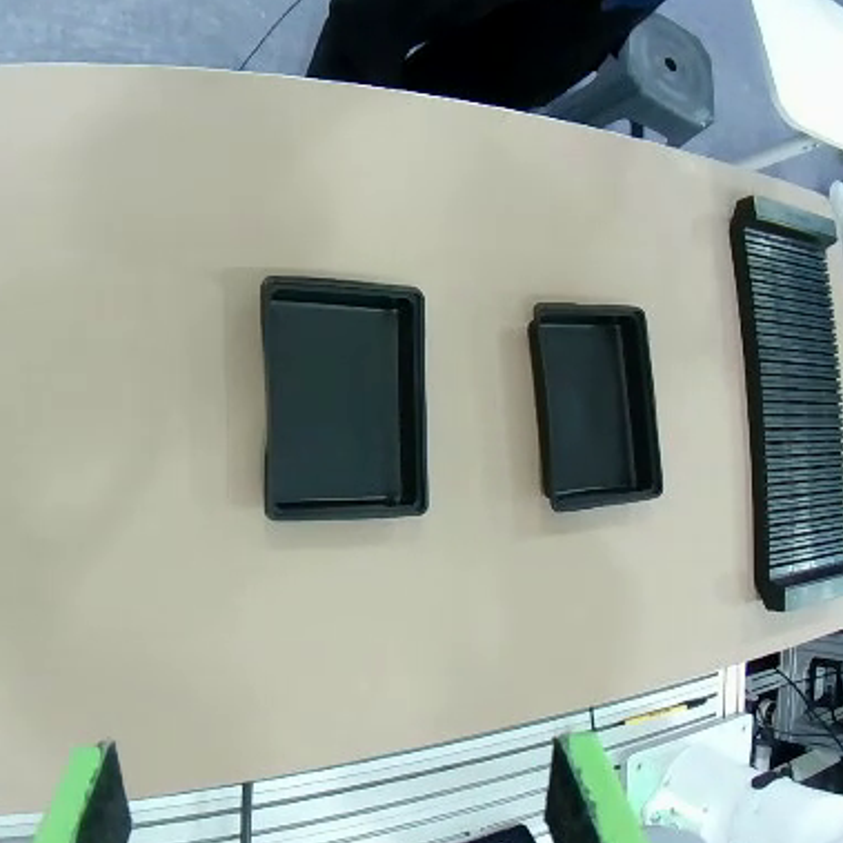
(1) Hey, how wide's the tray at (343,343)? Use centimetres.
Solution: Roughly 13.0 centimetres.
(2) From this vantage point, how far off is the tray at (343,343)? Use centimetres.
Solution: Roughly 65.6 centimetres.
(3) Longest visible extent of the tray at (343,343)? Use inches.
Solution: Roughly 7.5 inches.
